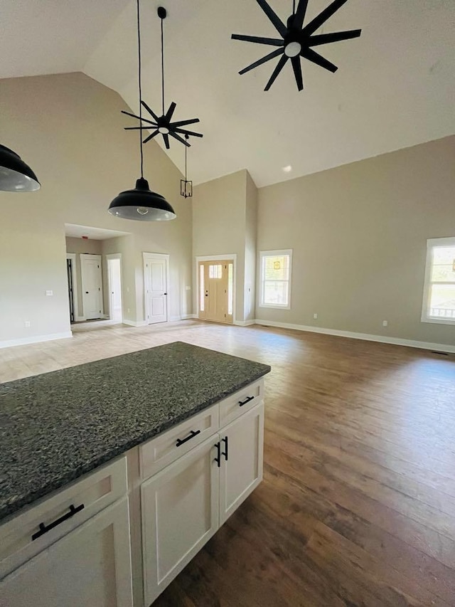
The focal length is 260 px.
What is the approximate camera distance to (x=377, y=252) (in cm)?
576

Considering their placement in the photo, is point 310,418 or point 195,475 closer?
point 195,475

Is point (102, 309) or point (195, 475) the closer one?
point (195, 475)

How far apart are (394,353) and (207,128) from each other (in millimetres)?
6455

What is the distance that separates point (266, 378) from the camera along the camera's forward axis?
151 inches

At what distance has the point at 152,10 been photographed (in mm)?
4020

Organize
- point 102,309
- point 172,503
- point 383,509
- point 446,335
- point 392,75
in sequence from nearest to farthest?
point 172,503 < point 383,509 < point 392,75 < point 446,335 < point 102,309

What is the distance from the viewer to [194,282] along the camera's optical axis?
880 cm

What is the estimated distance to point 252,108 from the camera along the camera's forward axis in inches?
211

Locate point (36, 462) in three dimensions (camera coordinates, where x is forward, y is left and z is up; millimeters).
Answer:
(774, 570, -476)

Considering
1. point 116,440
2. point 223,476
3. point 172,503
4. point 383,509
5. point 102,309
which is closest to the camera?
point 116,440

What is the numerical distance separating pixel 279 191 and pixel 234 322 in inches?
154

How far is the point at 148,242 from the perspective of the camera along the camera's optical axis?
750 cm

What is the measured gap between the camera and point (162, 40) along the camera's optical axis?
179 inches

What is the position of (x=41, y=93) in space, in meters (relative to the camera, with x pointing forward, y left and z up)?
(5.20, 3.73, 4.21)

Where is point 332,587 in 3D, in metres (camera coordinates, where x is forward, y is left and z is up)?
(1.25, -0.50, -1.37)

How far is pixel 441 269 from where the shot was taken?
5.11m

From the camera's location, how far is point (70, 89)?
5.48 meters

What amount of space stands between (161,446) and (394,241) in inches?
245

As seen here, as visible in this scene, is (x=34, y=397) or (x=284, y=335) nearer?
(x=34, y=397)

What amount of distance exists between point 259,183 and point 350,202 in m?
2.65

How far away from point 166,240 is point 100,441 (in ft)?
24.9

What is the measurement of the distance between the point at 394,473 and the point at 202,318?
7.11m
